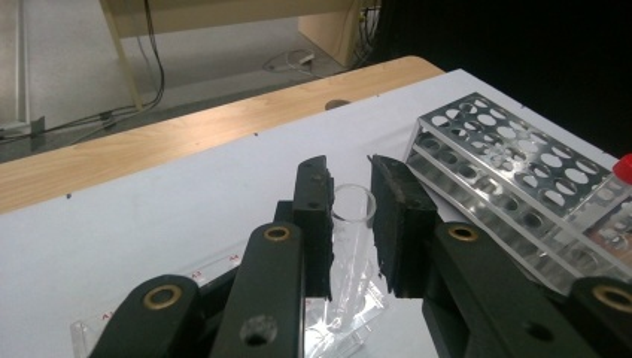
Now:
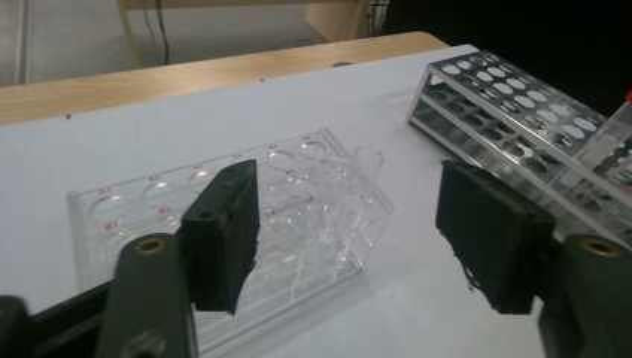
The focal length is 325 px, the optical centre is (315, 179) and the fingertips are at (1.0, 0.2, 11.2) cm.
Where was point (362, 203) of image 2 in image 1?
[361, 297]
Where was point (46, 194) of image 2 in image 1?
[51, 289]
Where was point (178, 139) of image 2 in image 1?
[176, 211]
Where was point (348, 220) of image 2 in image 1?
[351, 309]
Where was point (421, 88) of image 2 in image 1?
[413, 139]
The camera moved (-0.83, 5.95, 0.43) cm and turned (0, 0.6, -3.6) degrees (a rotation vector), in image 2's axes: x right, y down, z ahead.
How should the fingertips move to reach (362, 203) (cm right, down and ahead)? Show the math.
Match in image 1: (361, 297)
Lens distortion: small
Without the rotation = (361, 297) rotated by (0, -0.6, 3.6) degrees = (350, 299)
Parallax in y = 299 - 203 = 96 px
Pixels from centre = 299 - 179 = 120 px
Depth = (focal length * move down - pixels from centre * move ahead) / parallax = (325 * 5.95 - 120 * 0.43) / 96 = (1933.75 - 51.6) / 96 = 1882.15 / 96 = 19.6 cm
Right of the camera = (x - centre x) * depth / focal length = (362 - 315) * 19.6 / 325 = 2.8 cm
Down from the camera = (y - centre y) * depth / focal length = (203 - 179) * 19.6 / 325 = 1.4 cm
Offset = (right, down, depth) - fingertips = (2.8, 1.4, 19.6) - (1.0, 0.2, 11.2) = (1.8, 1.2, 8.4) cm
Is that point where the fingertips would close? no
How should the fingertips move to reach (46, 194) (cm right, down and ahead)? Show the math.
Match in image 1: (51, 289)
Lens distortion: small
Without the rotation = (51, 289) rotated by (0, -0.6, 3.6) degrees = (39, 273)
Parallax in y = 273 - 194 = 79 px
Pixels from centre = 273 - 179 = 94 px
Depth = (focal length * move down - pixels from centre * move ahead) / parallax = (325 * 5.95 - 94 * 0.43) / 79 = (1933.75 - 40.42) / 79 = 1893.33 / 79 = 24.0 cm
Right of the camera ~ -20.1 cm
Down from the camera ~ 1.1 cm
Offset = (right, down, depth) - fingertips = (-20.1, 1.1, 24.0) - (1.0, 0.2, 11.2) = (-21.1, 0.9, 12.8) cm
Is that point where the fingertips would close? no
